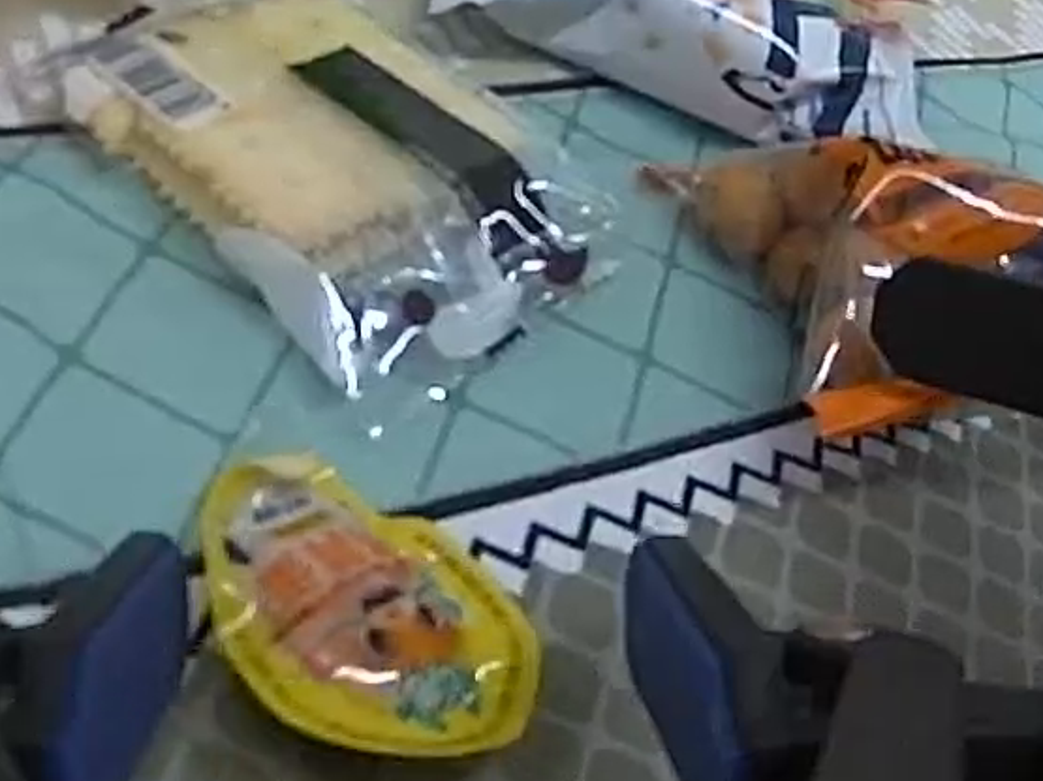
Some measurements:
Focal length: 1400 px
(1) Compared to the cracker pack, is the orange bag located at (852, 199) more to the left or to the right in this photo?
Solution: right
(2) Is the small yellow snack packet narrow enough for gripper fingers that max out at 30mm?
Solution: nope
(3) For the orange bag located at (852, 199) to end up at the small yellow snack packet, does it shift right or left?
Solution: left
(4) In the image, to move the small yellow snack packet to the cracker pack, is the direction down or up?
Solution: up
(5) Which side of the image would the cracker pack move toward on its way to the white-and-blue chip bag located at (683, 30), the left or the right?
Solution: right
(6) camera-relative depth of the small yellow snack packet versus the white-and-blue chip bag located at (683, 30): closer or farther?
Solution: closer
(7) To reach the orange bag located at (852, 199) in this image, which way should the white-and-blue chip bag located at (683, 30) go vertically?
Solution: down
